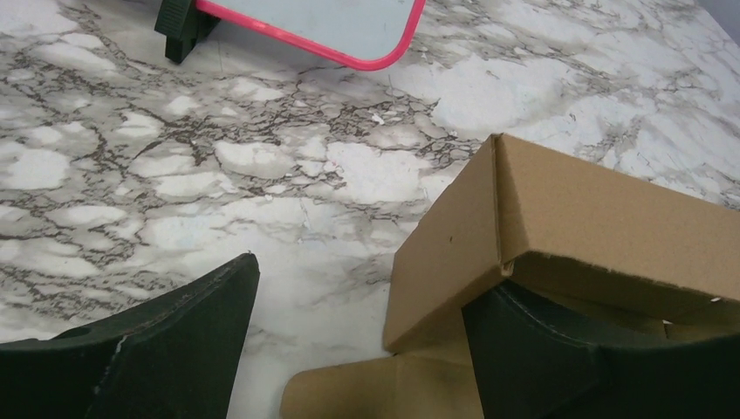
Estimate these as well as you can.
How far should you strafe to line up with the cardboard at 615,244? 7.7 centimetres right.
